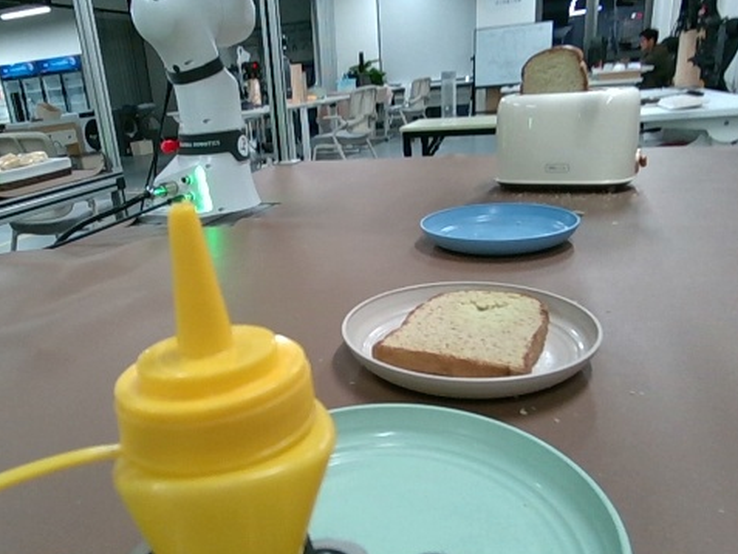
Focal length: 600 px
The mint-green plate at (492,531) is offset from the white toaster at (570,135), in the camera's directions, by 369mm left, 390mm down and 717mm back.
Vertical direction in the photo, the mint-green plate at (492,531) to the upright yellow squeeze bottle at (222,438): up.
If the robot picked up the white toaster at (570,135), it would carry it to the upright yellow squeeze bottle at (222,438) by moving it to the left in the frame.
